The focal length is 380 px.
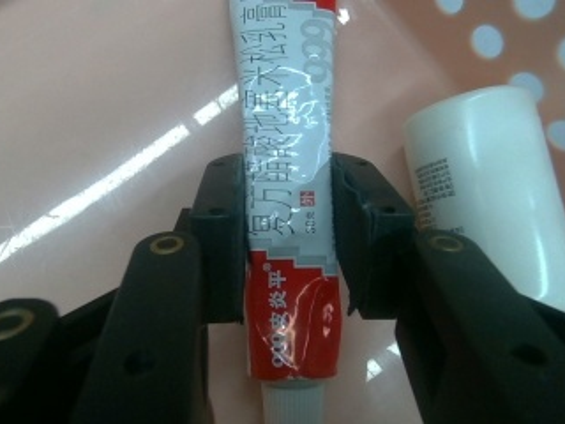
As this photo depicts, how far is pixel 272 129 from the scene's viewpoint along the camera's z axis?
9.2cm

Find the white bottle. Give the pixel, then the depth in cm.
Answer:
(493, 193), 8.4 cm

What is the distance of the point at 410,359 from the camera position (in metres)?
0.075

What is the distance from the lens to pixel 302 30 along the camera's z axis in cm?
9.6

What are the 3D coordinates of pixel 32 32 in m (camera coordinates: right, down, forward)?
(-0.074, -0.053, 0.110)

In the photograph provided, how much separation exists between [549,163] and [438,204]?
2.5 cm

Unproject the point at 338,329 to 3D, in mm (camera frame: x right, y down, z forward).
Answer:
(12, 27, 87)

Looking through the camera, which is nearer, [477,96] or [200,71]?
[477,96]

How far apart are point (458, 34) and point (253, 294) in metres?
0.086

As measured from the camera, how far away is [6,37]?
0.109 m

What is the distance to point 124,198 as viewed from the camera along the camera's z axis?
107mm

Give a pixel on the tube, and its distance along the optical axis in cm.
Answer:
[290,193], 8.9 cm

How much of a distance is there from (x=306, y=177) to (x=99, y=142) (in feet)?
0.203

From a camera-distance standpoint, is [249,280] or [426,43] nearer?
[249,280]

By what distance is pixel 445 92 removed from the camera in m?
0.116

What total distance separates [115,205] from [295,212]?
0.174 feet

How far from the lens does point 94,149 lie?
0.108 m

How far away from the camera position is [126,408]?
0.043 meters
